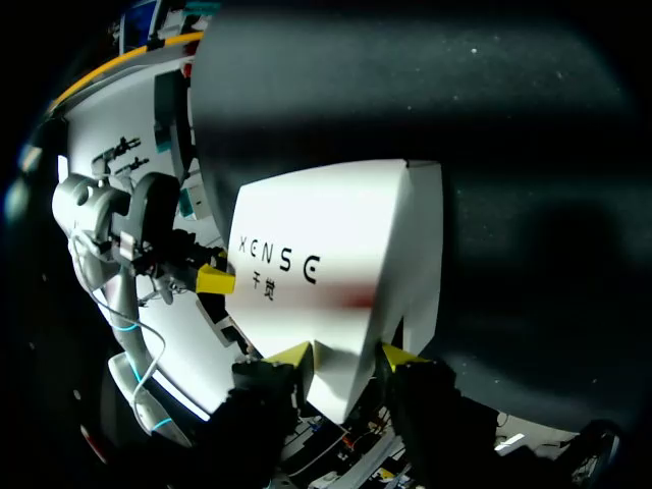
| closest to lens, pixel (x=335, y=366) or pixel (x=238, y=392) | Pixel (x=238, y=392) |
| pixel (x=425, y=213)–pixel (x=335, y=366) distance | 9.6cm |
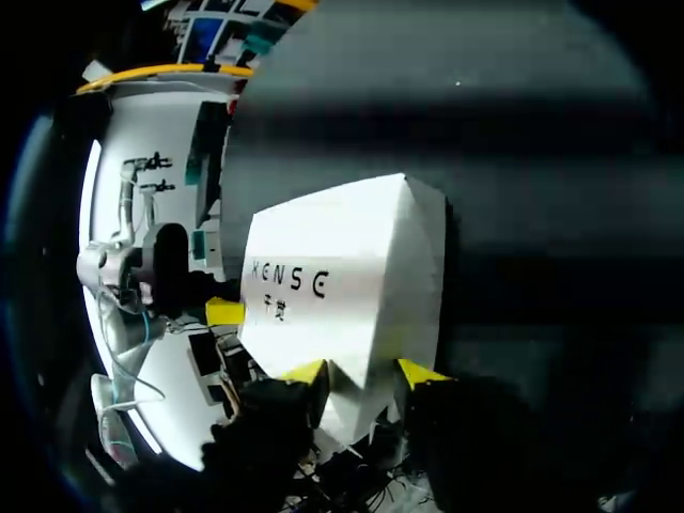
| closest to lens, pixel (x=203, y=168) or pixel (x=485, y=347) | Pixel (x=485, y=347) |
| pixel (x=203, y=168)–pixel (x=246, y=281) distance | 150.2cm |
